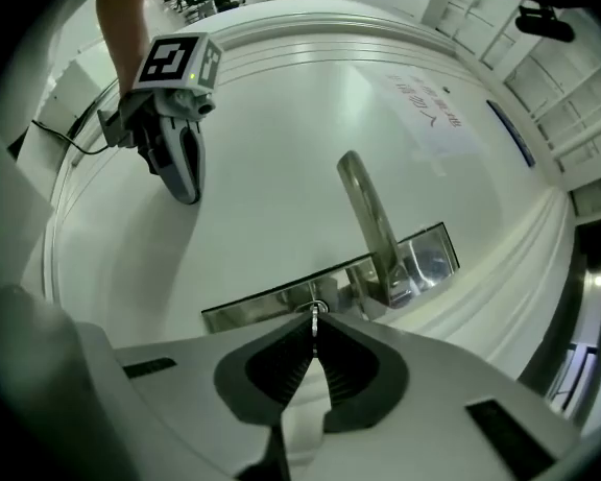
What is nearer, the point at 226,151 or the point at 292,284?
the point at 292,284

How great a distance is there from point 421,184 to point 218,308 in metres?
0.312

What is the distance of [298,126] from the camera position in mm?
206

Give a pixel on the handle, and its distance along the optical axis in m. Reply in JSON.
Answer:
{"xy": [365, 210], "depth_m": 0.113}

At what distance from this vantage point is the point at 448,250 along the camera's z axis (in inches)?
6.12

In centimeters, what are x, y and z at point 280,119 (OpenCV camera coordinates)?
(-3.5, -18.6, 20.8)

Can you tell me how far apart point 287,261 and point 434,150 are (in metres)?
0.289

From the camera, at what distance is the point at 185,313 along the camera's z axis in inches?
6.92

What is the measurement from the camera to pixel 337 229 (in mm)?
179

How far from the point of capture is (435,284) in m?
0.148

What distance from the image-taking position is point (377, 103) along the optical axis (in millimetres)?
203

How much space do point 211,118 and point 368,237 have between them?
316 millimetres

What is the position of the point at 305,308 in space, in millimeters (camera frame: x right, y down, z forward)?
(4, 71, 158)

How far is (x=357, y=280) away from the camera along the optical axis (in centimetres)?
15.7

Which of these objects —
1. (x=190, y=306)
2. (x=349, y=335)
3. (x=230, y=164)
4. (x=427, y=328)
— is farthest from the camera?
(x=230, y=164)

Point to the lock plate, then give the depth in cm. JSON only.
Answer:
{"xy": [254, 311], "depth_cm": 16.3}

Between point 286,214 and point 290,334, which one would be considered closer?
point 290,334

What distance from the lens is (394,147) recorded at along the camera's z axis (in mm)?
191

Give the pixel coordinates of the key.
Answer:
(315,311)

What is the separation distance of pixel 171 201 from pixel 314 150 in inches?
8.89
